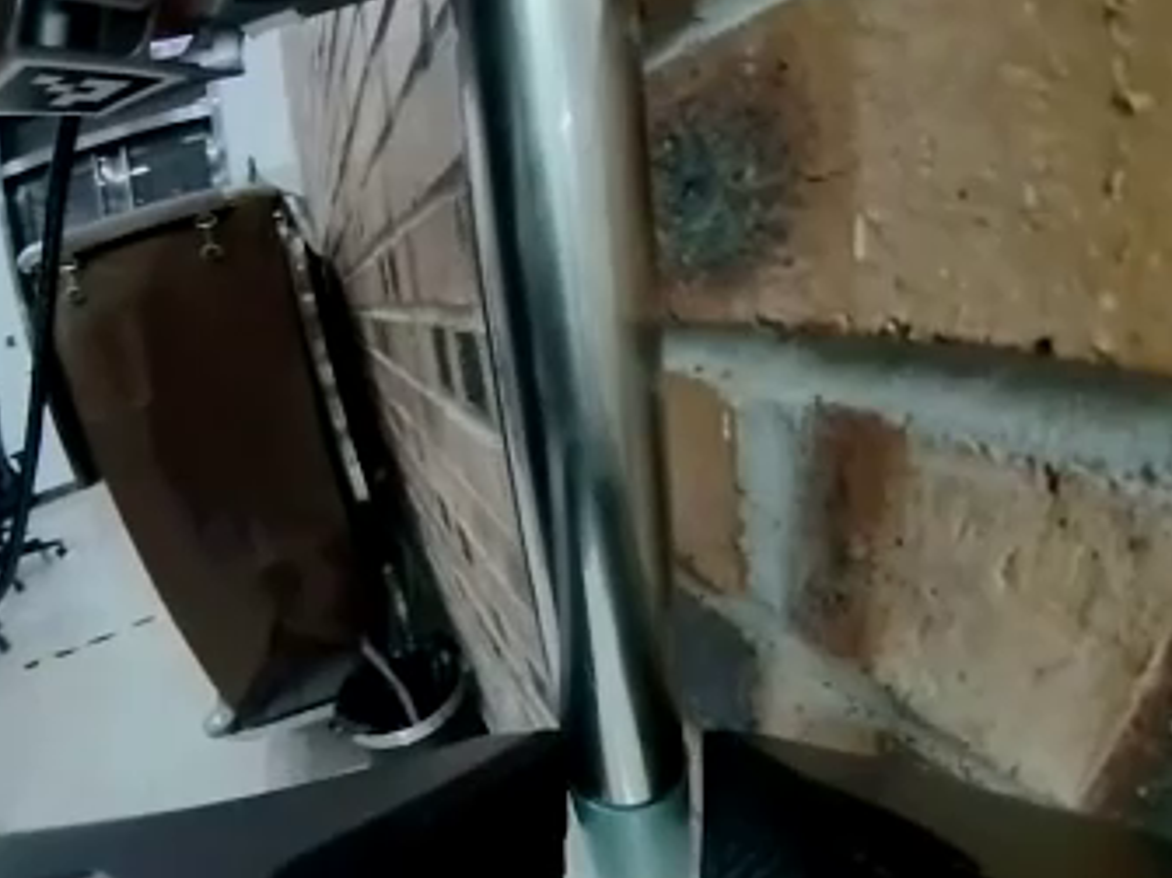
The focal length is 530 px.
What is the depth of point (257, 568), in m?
0.759
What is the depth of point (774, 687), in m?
0.113
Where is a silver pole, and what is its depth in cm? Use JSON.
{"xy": [575, 281], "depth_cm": 6.3}
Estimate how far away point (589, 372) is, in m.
0.067
